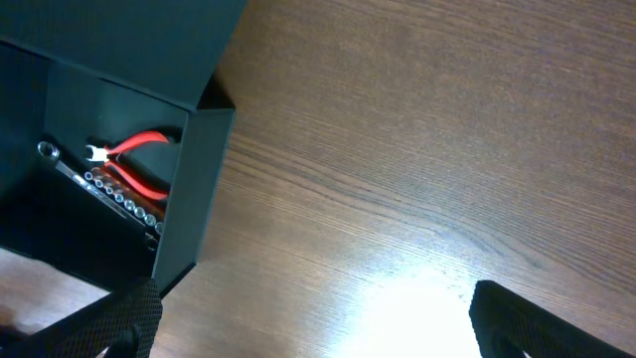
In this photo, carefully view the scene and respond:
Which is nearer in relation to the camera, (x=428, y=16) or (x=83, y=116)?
(x=428, y=16)

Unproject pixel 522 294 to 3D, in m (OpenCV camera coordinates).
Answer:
(0.204, 0.115, 0.315)

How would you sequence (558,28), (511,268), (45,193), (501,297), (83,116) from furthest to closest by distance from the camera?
(45,193) > (83,116) > (511,268) > (558,28) > (501,297)

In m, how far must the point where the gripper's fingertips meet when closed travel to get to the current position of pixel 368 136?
0.22

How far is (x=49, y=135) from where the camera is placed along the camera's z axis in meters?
0.34

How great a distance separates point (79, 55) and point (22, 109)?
0.14 metres

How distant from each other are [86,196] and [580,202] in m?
0.49

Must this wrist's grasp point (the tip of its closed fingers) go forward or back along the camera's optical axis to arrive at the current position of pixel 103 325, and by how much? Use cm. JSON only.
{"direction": "back", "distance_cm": 2.4}

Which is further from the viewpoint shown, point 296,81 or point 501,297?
point 296,81

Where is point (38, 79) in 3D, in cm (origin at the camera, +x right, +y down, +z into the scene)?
(-27.2, -9.7, 31.4)

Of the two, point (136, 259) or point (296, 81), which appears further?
point (136, 259)

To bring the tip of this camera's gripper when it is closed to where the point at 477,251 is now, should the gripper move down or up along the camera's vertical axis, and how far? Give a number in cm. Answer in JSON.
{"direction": "down", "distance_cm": 3.6}

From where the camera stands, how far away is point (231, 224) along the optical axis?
1.119ft

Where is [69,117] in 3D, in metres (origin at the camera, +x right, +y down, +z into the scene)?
(-0.257, -0.063, 0.334)

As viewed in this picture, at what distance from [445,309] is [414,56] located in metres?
0.25

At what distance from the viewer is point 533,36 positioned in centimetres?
26.1

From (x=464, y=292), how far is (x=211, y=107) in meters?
0.30

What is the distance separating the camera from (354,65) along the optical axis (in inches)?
11.24

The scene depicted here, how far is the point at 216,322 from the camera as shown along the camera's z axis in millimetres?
376

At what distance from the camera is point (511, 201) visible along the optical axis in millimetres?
295

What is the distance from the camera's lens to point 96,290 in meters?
0.39

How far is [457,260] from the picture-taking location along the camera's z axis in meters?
0.32

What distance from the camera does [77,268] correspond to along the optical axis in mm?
294

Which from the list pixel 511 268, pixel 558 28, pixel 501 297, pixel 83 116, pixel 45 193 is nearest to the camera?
pixel 501 297

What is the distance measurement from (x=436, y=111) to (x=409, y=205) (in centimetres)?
9.0

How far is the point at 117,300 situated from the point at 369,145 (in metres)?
0.25

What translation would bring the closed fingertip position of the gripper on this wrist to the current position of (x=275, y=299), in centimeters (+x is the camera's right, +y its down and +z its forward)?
(-4.3, 10.0, 26.2)
